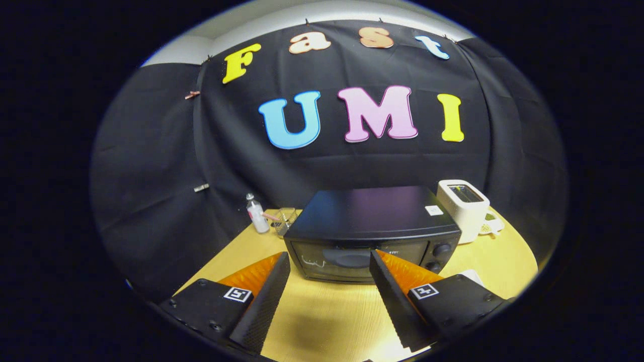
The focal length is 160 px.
Prompt: farther from camera: the white toaster at 463,208 or the oven at 372,234?
1) the white toaster 2) the oven
Response: 1

Prompt: ok so the point at 383,160 and the point at 303,243, which one is further away from the camera in this shot
1) the point at 383,160 2) the point at 303,243
Response: 1

Prompt: How far is the point at 257,137 from me, looking through this camera?
1) 7.7 cm 2) 37.2 cm 3) 17.0 cm 4) 81.5 cm
Response: 4

Prompt: Tell me if the point at 326,144 is beyond 200 cm from the camera.
1) No 2) Yes
Response: 1

Prompt: From this vantage point, how far off is the point at 211,205?
1) 392.4 cm 2) 87.1 cm 3) 143.8 cm 4) 237.6 cm
Response: 2

Prompt: The point at 409,129 is how far from the camera?
1) 36.0 cm 2) 70.9 cm 3) 139.9 cm 4) 18.2 cm
Response: 2

Prompt: From this vantage point, how far off is the point at 367,128?
1) 74.2 cm 2) 108.2 cm
Response: 1

Prompt: Let me check the distance from the oven at 372,234 to the white toaster at 463,208.
1) 33.1 cm 2) 22.1 cm
Response: 1

